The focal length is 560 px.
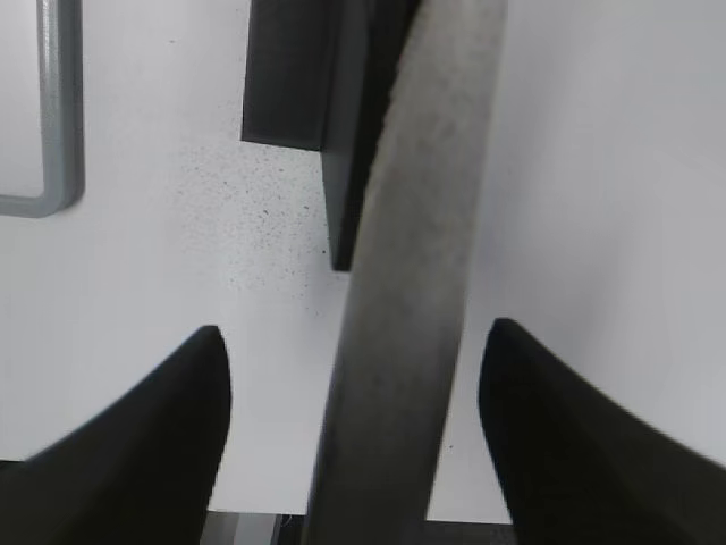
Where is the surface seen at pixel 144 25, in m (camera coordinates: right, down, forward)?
(-0.075, -0.077, 0.191)

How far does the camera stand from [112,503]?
6.4cm

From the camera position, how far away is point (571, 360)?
259 millimetres

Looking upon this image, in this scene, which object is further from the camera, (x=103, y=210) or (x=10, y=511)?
(x=103, y=210)

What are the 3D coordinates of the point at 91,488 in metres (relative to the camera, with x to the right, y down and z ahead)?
(-0.032, 0.027, 0.065)

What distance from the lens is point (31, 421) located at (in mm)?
243

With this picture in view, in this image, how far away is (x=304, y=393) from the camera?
9.93 inches

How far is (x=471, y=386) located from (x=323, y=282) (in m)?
0.088

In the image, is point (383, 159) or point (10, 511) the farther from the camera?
point (383, 159)

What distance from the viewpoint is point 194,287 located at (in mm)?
228

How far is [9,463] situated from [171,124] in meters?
0.172

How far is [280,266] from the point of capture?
0.228 metres

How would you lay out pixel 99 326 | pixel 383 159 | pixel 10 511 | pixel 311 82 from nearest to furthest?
pixel 10 511 → pixel 383 159 → pixel 311 82 → pixel 99 326

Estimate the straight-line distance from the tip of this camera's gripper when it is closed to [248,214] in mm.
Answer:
114

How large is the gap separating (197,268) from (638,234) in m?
0.184

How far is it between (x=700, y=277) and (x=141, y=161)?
23.9 cm

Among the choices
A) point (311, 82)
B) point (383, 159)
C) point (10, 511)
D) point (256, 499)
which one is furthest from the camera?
point (256, 499)

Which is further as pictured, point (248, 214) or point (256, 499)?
point (256, 499)

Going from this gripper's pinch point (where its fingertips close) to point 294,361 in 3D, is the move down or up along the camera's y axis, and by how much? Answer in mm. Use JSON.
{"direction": "down", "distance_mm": 23}

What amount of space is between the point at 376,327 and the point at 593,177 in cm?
17.5

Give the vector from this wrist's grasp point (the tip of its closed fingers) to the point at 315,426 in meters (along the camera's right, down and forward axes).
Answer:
(-0.022, 0.056, 0.139)

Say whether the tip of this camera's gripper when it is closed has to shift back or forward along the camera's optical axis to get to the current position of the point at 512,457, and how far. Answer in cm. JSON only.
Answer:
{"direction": "back", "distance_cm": 1.8}

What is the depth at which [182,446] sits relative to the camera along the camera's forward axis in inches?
3.51

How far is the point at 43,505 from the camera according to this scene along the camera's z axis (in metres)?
0.061

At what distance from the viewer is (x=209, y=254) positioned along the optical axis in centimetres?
22.3

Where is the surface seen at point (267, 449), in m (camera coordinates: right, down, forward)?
(-0.046, 0.092, 0.262)

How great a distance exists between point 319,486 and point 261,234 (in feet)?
0.467
